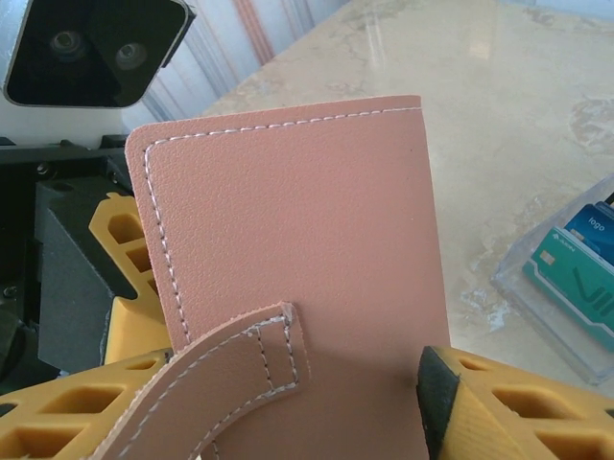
**If the robot's other arm moved the blue card at x=597, y=233 into line with this gripper, toward which side of the image would it move it?**
left

**which direction should the gripper slide sideways so it gets closer to the teal card at x=565, y=283?**
right

